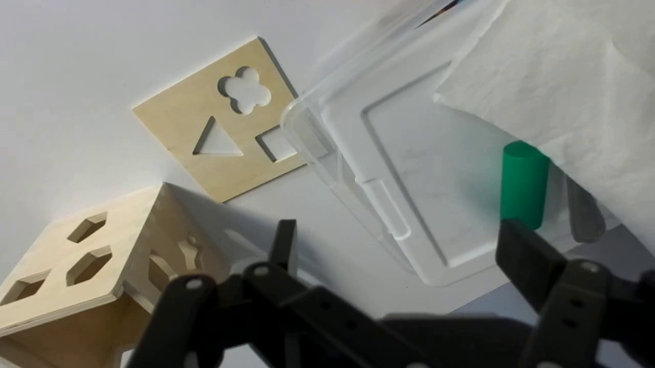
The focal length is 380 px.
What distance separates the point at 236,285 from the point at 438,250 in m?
0.224

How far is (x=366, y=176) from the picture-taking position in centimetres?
26.4

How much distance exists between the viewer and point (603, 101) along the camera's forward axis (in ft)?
0.629

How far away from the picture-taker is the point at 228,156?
14.52 inches

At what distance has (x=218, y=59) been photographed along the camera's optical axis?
1.024ft

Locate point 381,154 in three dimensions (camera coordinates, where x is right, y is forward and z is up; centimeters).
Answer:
(3.6, 25.7, 2.1)

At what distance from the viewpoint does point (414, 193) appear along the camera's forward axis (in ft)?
0.908

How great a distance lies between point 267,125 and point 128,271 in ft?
0.553

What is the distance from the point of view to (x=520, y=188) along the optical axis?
0.256 meters

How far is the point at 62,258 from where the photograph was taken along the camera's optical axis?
0.333 meters

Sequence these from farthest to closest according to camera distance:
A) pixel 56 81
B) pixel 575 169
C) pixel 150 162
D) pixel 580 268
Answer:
pixel 150 162 → pixel 56 81 → pixel 575 169 → pixel 580 268

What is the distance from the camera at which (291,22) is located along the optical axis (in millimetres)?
301

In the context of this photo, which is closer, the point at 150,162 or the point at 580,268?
the point at 580,268

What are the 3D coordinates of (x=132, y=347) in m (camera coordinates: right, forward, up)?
(-0.220, 0.421, -0.181)

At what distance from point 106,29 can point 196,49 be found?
0.067 m

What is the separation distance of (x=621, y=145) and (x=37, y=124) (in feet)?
1.441

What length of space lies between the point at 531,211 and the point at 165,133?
0.314 m

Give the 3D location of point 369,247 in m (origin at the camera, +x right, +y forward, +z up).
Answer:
(0.050, 0.469, -0.078)

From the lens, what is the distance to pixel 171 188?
0.390 meters

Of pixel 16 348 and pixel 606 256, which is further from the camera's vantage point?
pixel 606 256

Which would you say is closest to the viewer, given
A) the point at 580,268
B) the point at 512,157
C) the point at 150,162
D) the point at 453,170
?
the point at 580,268

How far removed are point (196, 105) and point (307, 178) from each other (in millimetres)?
131
